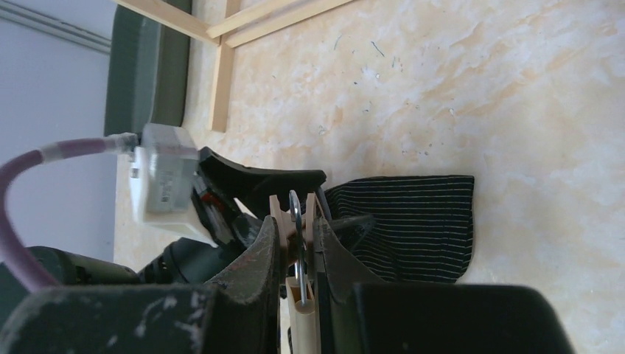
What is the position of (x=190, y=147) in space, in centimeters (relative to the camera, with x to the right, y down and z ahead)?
(-6.8, -1.7, 17.7)

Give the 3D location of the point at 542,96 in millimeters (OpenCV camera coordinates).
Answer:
(162, -58, 221)

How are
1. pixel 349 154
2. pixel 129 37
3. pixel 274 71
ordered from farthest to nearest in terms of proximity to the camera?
pixel 129 37, pixel 274 71, pixel 349 154

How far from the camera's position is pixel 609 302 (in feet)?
0.623

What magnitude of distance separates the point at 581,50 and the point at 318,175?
0.218m

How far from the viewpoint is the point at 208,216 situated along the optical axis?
0.215m

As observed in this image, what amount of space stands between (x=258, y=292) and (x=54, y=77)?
3.151 ft

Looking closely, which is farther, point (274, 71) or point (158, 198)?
point (274, 71)

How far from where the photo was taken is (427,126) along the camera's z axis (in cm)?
27.4

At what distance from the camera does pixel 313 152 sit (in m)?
0.359

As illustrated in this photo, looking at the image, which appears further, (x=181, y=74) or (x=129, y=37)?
(x=129, y=37)

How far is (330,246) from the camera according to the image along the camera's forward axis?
105 mm

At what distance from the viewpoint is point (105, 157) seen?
0.813 m

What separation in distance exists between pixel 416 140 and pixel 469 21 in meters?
0.105

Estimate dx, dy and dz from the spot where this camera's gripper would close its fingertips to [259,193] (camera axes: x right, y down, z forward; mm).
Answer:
(-43, -8, 137)

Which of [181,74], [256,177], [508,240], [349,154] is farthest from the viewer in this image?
[181,74]

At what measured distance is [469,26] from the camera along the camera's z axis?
25.8cm

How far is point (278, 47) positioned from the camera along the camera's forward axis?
1.365ft

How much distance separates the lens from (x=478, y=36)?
25.3 centimetres

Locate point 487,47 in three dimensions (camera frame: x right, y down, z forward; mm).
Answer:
(137, -103, 248)

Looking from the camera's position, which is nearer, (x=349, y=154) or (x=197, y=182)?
(x=197, y=182)

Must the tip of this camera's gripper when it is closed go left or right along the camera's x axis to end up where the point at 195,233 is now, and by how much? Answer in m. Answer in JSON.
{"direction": "left", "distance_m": 0.068}

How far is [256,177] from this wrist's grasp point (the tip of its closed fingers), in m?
0.137

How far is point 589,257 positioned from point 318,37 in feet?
1.055

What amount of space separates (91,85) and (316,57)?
73.6 cm

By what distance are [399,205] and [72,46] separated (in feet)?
3.041

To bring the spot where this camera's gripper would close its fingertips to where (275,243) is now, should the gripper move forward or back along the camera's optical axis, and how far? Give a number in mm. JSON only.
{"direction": "back", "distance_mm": 41}
